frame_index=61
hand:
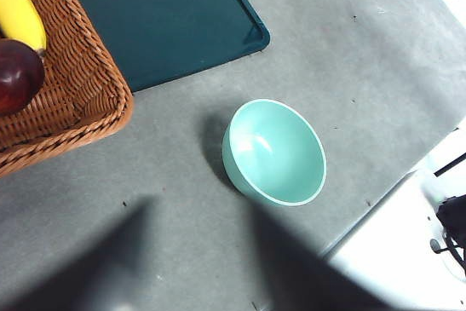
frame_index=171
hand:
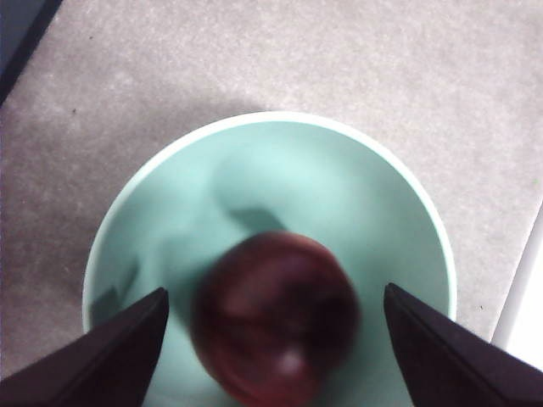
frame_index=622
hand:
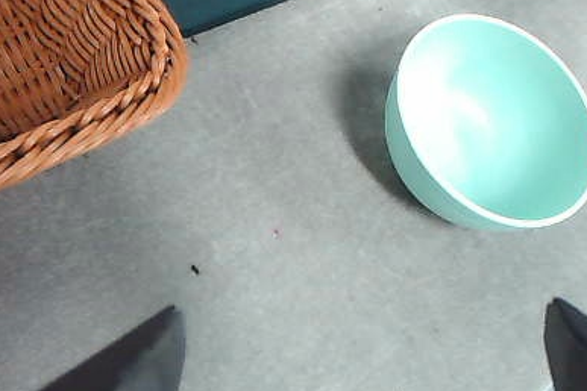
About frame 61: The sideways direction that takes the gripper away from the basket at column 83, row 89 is right.
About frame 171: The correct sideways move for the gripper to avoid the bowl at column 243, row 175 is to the right.
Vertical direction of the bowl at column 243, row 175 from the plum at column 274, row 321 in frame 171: up
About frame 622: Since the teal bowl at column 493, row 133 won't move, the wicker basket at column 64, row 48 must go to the right in the image to meet it.
